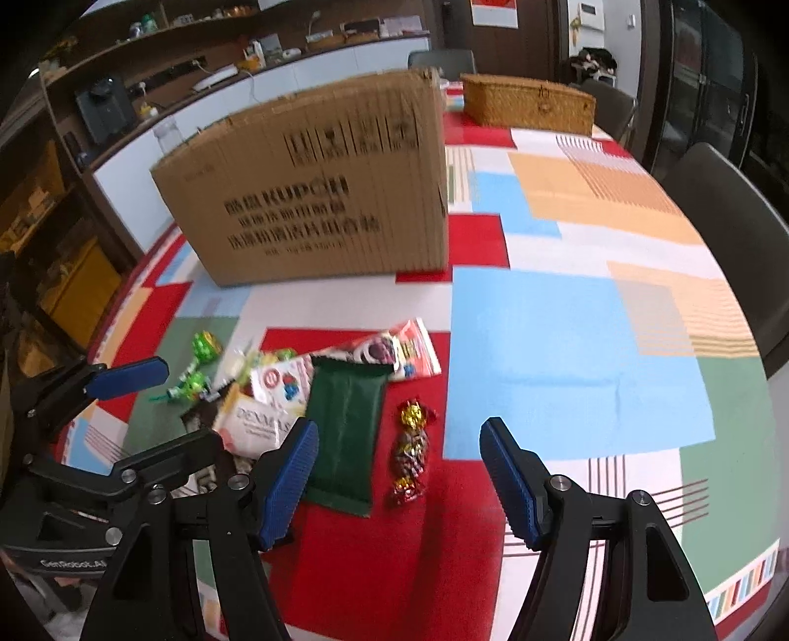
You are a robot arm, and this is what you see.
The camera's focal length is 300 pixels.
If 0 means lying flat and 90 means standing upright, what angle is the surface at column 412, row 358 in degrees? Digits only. 30
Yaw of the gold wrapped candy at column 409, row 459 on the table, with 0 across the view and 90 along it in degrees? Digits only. 82
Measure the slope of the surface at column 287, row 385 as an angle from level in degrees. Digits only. 14
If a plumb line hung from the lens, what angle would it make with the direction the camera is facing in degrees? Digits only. 38
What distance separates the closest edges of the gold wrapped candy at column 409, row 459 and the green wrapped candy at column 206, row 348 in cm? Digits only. 16
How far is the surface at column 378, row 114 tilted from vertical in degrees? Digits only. 1
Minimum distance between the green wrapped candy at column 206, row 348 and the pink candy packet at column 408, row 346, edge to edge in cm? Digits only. 10
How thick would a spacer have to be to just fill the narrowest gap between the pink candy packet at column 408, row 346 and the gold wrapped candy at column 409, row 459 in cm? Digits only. 2
